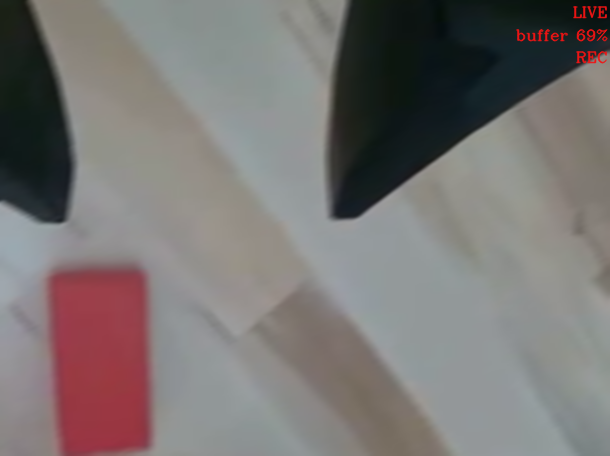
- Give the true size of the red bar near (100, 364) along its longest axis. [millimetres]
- 62 mm
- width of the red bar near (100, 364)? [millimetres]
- 30 mm
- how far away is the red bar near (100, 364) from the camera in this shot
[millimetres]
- 230 mm
